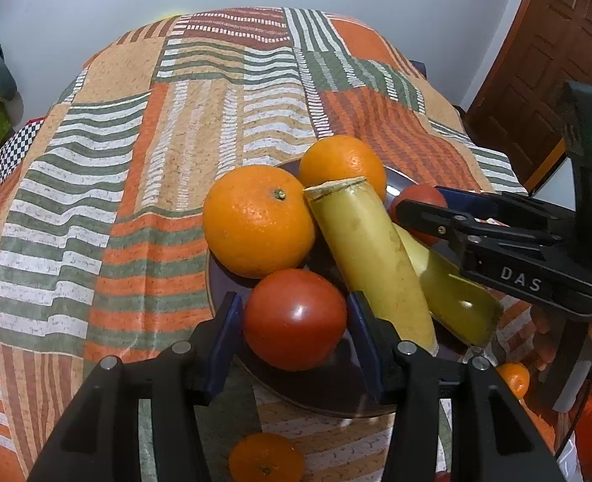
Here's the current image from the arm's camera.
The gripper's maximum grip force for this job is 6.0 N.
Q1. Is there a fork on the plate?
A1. No, there is no fork on the plate.

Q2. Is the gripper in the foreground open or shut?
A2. Its jaws are open, on either side of a tomato.

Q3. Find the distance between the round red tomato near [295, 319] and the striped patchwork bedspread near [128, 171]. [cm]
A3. 20.3cm

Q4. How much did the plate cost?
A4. Can't tell from the photo.

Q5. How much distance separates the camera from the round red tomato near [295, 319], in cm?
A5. 9.9cm

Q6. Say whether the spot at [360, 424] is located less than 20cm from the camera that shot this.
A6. yes

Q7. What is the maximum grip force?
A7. The maximum grip force is 6.0 N.

